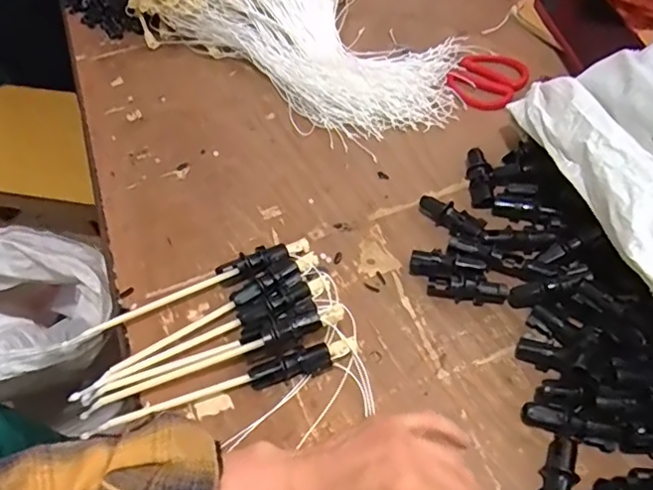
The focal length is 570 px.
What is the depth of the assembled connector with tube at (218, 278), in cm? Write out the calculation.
Endpoints: (71, 340), (308, 243)
True size ≈ 23.1 cm
Apparent size = √((308 − 71)² + (340 − 243)²) = 256 px
Depth = focal length × true size / apparent size = 570 × 23.1 / 256 = 51.4 cm
